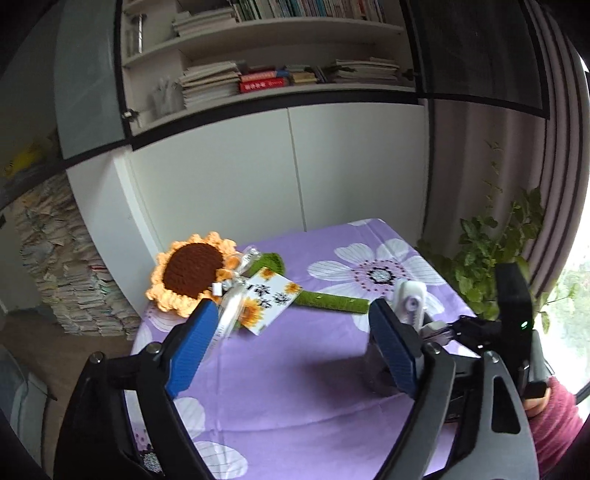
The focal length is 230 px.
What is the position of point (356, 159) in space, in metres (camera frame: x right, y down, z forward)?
(0.202, -0.275, 0.706)

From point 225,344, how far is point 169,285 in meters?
0.16

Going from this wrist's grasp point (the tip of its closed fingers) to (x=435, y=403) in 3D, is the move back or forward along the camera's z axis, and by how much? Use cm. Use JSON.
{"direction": "back", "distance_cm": 8.5}

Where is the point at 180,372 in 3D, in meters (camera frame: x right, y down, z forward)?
(-0.046, 0.052, 0.071)

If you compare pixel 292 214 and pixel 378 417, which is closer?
pixel 378 417

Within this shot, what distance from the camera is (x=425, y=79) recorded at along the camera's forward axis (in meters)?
0.57

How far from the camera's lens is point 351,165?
0.71m

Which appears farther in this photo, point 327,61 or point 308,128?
point 327,61

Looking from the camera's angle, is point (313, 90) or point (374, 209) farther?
point (374, 209)

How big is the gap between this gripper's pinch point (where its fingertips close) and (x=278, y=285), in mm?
242

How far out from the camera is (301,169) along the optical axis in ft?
2.26

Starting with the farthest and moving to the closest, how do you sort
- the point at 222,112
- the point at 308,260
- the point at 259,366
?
the point at 222,112 → the point at 308,260 → the point at 259,366

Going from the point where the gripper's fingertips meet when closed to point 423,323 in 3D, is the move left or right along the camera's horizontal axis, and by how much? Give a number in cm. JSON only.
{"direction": "right", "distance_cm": 12.3}

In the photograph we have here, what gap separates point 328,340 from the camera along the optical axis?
30.1 centimetres

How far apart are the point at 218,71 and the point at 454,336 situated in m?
0.83

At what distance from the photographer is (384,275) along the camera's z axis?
39.6 cm

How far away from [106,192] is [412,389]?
806 mm

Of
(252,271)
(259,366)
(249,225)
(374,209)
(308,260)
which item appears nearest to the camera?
(259,366)

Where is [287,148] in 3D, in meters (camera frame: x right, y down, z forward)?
(-0.025, -0.280, 0.647)

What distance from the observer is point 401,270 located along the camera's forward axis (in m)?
0.40

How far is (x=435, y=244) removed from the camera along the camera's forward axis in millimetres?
905

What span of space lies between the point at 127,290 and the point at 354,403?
0.88 meters

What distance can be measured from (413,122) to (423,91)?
13.8 centimetres

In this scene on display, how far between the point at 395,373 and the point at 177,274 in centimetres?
38.7

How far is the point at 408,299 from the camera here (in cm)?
16.6

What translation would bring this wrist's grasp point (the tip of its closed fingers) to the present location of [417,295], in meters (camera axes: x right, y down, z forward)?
(0.100, 0.009, 0.033)

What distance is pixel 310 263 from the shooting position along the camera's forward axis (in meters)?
0.46
